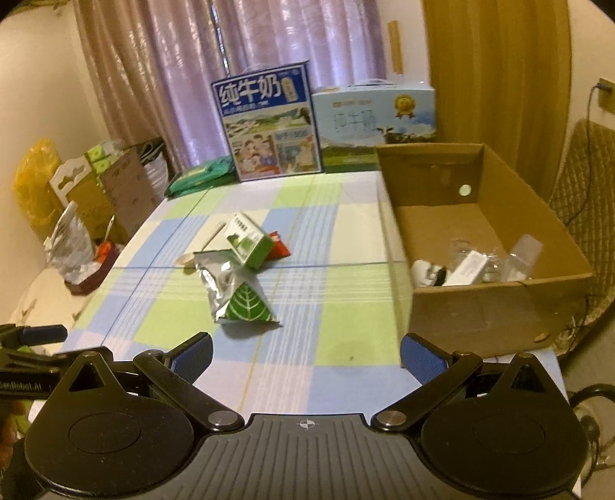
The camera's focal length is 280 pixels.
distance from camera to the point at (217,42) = 114.4 centimeters
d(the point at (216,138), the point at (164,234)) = 122.2 centimeters
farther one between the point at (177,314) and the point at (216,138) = the point at (216,138)
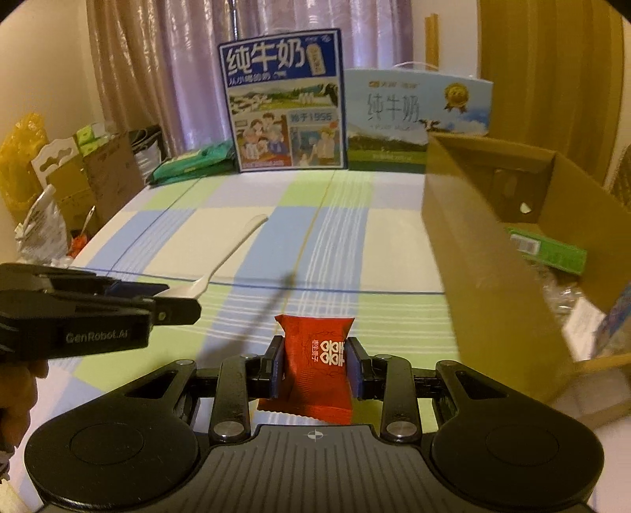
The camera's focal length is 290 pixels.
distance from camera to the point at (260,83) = 45.4 centimeters
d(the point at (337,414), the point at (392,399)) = 6.1 centimeters
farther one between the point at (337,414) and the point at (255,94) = the point at (255,94)
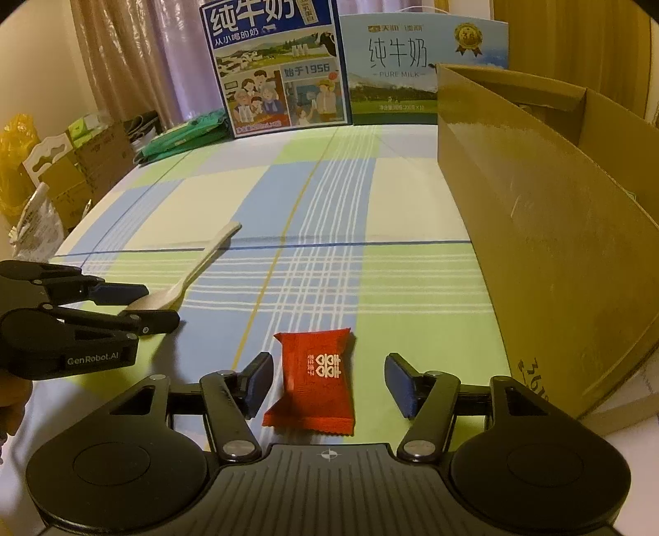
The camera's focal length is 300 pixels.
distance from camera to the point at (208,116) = 49.9 centimeters
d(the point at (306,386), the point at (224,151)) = 47.1 centimeters
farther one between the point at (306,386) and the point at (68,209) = the point at (68,209)
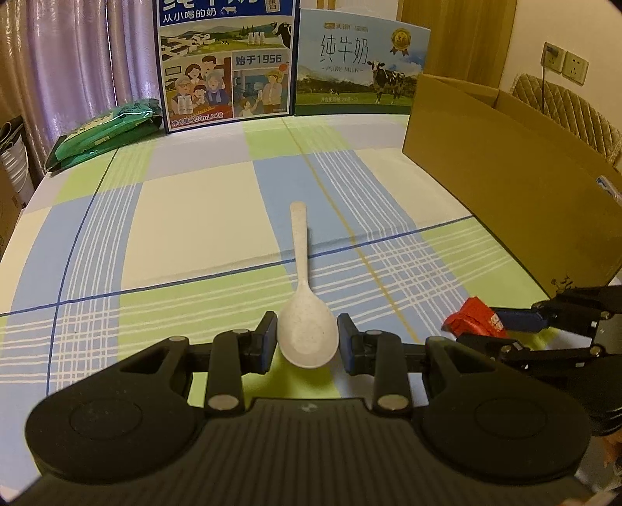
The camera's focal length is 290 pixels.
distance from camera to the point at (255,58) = 38.5 centimeters
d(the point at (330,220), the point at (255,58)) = 31.0 centimeters
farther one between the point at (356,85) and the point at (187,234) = the point at (356,85)
